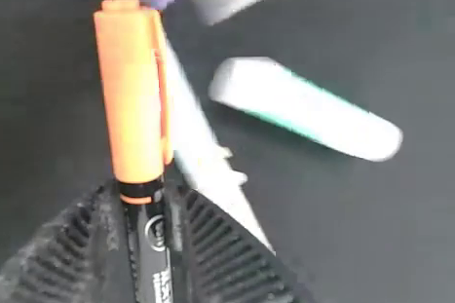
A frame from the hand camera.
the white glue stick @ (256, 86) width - 2.4 cm
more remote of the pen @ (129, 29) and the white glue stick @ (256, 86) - the white glue stick
